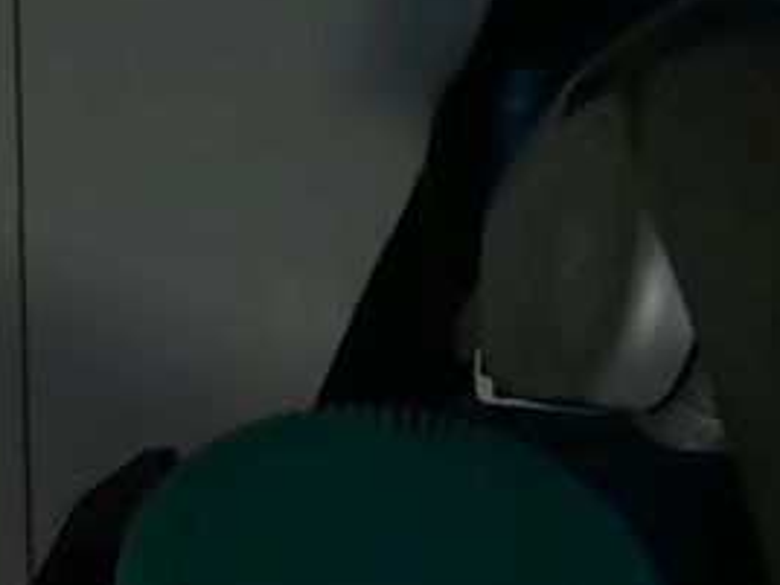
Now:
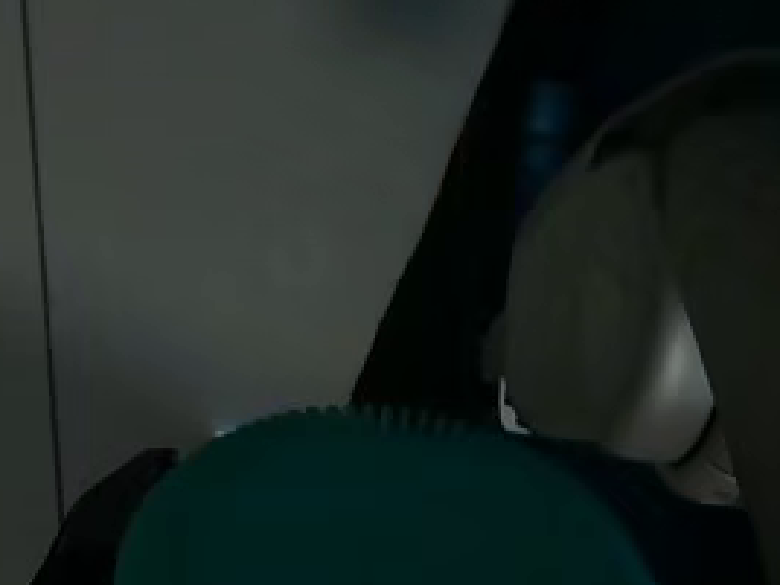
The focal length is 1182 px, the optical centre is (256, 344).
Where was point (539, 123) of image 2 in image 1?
[522, 111]
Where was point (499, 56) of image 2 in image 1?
[483, 42]
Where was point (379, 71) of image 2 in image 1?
[364, 53]
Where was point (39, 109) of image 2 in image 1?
[25, 78]
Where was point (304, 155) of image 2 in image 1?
[286, 135]
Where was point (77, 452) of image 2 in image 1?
[46, 429]
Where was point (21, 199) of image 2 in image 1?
[3, 168]
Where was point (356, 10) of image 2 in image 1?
out of view
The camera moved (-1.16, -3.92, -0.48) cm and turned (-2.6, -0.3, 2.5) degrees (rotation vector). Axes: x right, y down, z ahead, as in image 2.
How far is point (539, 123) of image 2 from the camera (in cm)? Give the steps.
Same point in image 1: (522, 111)
Lens distortion: small
With the camera's turn undone = (522, 111) rotated by (2.6, 0.3, -2.5) degrees = (520, 43)
Shift in y = 43 - 123 = -80 px
Pixels from centre = 43 - 344 = -301 px
Depth = (focal length · move down - pixels from centre · move ahead) / shift = (1182 · (-3.92) - (-301) · (-0.48)) / (-80) = (-4633.44 - 144.48) / (-80) = -4777.92 / (-80) = 59.7 cm
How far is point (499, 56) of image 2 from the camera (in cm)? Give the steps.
Same point in image 1: (483, 42)
Lens distortion: small
With the camera's turn undone = (483, 42) rotated by (2.6, 0.3, -2.5) degrees = (478, -26)
Shift in y = -26 - 56 = -82 px
Pixels from centre = -26 - 344 = -370 px
Depth = (focal length · move down - pixels from centre · move ahead) / shift = (1182 · (-3.92) - (-370) · (-0.48)) / (-82) = (-4633.44 - 177.6) / (-82) = -4811.04 / (-82) = 58.7 cm
